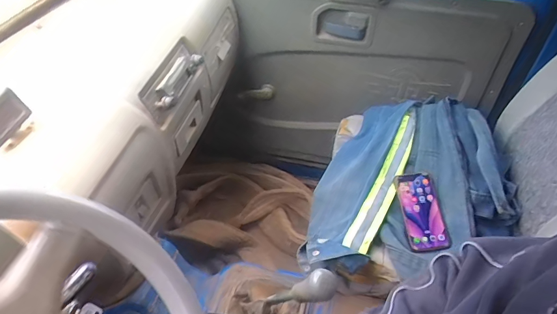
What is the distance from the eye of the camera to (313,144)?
3.910 ft

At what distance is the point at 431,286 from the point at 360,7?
1.919ft

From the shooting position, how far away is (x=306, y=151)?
122.0cm

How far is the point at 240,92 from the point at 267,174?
0.304 metres

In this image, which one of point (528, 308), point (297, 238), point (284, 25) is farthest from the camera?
point (297, 238)

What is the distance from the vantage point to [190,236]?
1078 millimetres

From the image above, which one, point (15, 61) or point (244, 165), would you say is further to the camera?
point (244, 165)

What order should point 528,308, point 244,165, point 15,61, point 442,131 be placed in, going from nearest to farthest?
point 528,308 → point 15,61 → point 442,131 → point 244,165

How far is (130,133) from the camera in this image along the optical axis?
56.1 cm

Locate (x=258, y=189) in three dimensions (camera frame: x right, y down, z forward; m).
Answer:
(-0.065, 0.103, 1.271)

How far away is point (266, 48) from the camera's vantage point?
3.399ft

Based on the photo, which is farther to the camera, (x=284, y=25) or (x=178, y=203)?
(x=178, y=203)

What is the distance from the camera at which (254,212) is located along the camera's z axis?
1218mm

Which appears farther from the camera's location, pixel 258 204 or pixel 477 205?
pixel 258 204

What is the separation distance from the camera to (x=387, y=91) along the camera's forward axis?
0.988 meters

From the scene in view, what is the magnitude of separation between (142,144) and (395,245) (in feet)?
1.583

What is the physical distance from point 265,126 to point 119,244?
84.3 centimetres

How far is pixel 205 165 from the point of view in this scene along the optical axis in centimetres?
129.0

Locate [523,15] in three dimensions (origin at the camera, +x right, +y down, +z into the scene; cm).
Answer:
(46.2, -26.6, 75.2)

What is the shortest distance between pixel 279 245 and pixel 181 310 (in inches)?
30.34

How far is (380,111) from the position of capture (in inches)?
36.91

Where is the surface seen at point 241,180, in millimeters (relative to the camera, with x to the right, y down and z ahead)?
(-116, 73, 1254)

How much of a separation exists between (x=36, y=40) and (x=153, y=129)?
12.36 inches
